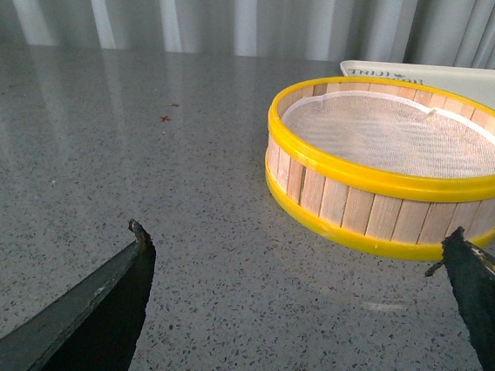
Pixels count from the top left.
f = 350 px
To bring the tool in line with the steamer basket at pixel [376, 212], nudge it right.
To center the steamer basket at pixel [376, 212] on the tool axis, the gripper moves 67 mm right and 71 mm down.
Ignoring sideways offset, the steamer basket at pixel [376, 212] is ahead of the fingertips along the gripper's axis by 114 mm.
